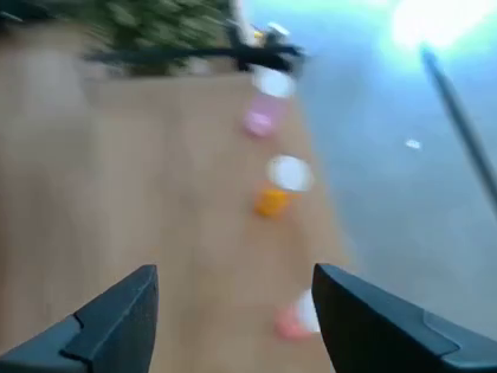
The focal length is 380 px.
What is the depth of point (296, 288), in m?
0.303
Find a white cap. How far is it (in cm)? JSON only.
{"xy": [288, 171], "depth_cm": 26.8}
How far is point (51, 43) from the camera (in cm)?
54.9
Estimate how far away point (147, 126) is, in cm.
34.1
